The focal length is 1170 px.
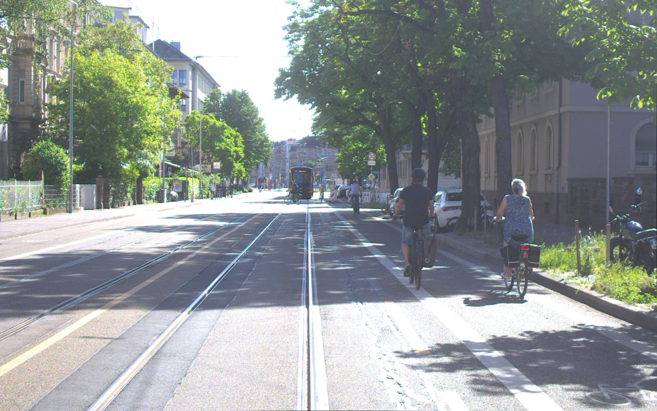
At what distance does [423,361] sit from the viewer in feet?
33.9

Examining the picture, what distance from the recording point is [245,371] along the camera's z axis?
9665 mm

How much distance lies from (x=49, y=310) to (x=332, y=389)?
6.08 meters

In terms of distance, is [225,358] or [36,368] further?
[225,358]

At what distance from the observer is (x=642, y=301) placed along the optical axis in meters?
14.7

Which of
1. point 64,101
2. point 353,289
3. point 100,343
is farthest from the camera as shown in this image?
point 64,101

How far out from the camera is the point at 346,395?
8.69 metres

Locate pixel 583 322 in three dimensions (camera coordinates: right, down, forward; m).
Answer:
(3.07, 1.43, 13.99)

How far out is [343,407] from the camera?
8238 millimetres

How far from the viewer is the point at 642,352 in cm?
1150

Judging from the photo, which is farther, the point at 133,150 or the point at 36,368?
the point at 133,150

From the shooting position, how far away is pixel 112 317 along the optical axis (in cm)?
1333

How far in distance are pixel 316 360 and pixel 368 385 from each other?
4.95 feet

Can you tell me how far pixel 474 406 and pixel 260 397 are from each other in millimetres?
1523

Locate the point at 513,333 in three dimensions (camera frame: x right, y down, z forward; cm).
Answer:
(201, 140, 1255)

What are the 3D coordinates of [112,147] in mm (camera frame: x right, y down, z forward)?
(-11890, -2995, 65232)

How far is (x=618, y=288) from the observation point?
16.3 metres

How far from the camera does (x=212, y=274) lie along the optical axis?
64.7 feet

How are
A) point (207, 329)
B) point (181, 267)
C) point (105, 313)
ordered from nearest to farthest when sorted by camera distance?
point (207, 329), point (105, 313), point (181, 267)

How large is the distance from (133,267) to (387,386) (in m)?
12.6

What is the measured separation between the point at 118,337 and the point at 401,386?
370cm

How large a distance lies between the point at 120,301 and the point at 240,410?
732 cm

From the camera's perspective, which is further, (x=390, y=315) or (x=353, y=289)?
(x=353, y=289)
